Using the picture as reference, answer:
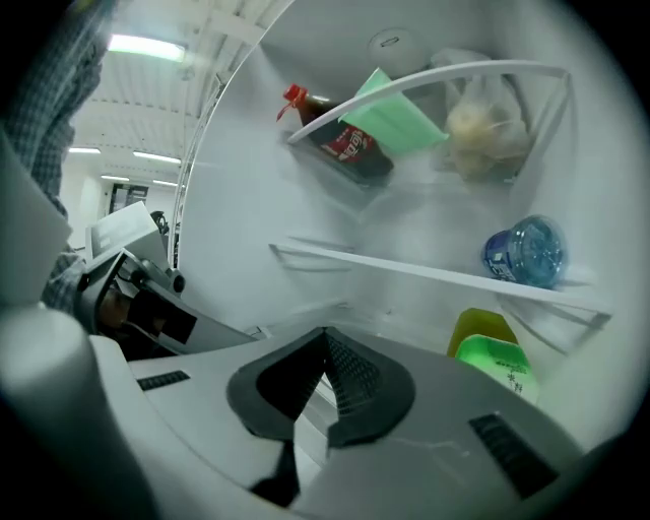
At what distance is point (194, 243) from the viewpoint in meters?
0.183

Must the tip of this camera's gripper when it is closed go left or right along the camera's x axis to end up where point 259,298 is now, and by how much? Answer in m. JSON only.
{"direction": "left", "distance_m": 0.118}

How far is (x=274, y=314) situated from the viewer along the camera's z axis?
0.978 feet

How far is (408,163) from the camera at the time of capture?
1.156ft

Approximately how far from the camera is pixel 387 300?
0.388m

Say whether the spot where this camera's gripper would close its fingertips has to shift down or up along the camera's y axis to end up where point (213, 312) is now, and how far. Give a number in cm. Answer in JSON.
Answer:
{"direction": "down", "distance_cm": 3.8}

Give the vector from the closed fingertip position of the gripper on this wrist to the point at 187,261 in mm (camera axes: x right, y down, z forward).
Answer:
(-195, -47, 72)

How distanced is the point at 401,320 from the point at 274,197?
0.406 m

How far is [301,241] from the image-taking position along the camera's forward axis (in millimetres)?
322

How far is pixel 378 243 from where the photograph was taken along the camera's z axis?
1.368 ft

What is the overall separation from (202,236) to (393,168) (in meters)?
0.452

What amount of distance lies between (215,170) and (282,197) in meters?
0.125

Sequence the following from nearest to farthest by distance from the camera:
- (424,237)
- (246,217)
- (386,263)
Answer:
(386,263), (246,217), (424,237)

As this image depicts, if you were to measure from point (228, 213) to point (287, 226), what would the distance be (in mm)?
114

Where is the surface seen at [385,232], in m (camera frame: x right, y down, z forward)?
(0.163, -0.069, 0.404)

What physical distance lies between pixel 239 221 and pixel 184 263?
0.106m

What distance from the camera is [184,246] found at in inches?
6.84

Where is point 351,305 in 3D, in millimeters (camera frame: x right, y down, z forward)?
(79, 147, 457)

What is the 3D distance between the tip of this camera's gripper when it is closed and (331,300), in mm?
321

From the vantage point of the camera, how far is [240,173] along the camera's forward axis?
212 mm

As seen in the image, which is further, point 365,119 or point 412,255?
point 412,255

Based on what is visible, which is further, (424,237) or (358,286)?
(358,286)

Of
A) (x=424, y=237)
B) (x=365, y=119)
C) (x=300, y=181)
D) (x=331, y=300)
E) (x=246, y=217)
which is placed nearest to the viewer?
(x=365, y=119)

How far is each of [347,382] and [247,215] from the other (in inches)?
10.15

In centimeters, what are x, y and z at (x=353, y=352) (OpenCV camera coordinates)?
(1.5, 5.0, 7.2)

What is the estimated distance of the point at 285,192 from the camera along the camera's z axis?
0.277 m

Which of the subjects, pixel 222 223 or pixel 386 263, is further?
pixel 222 223
